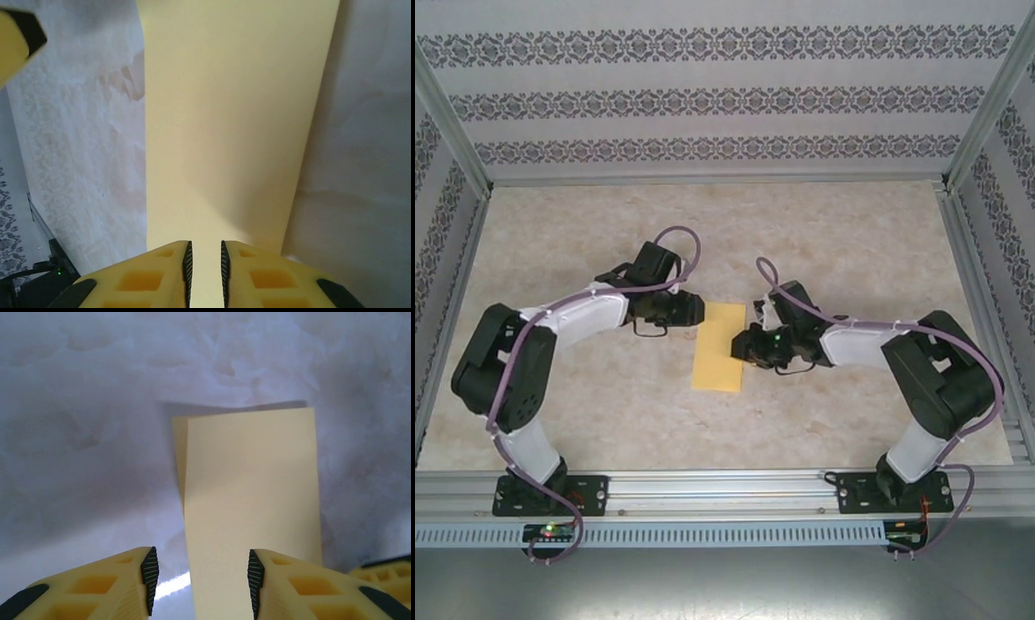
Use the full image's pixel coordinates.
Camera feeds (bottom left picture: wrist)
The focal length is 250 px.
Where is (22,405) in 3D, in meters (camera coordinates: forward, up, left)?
(0.108, 0.027, 0.077)

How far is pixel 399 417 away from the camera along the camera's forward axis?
218mm

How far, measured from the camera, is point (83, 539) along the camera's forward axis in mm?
121

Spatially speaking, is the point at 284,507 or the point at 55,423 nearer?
the point at 55,423

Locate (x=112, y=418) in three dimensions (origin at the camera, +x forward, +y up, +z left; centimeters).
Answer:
(12.3, 2.4, 4.3)

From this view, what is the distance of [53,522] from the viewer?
115 millimetres

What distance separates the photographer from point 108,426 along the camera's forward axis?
12.3 cm

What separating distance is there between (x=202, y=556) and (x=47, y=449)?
98 mm

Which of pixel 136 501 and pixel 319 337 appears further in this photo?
pixel 319 337

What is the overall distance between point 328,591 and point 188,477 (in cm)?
8.9

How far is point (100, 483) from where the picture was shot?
123mm

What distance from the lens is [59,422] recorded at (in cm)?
11.4

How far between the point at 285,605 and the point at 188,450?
95 millimetres

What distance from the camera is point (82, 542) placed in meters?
0.121

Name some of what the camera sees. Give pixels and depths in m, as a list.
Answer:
- sheet (253, 505): 0.160 m

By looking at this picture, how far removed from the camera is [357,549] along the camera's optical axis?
0.668 ft

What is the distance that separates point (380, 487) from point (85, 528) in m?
0.227

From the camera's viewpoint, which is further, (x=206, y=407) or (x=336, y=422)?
(x=336, y=422)
